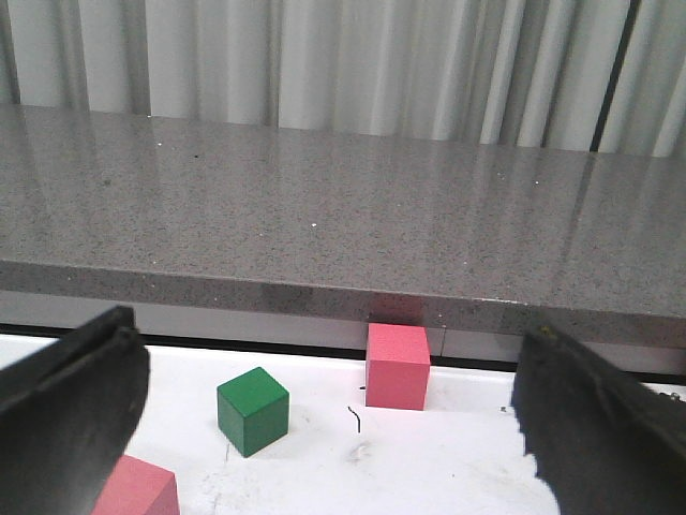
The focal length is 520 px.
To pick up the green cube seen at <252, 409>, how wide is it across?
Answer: 7.5 cm
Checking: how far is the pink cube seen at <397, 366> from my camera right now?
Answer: 50.8 cm
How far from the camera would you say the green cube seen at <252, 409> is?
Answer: 45.5 cm
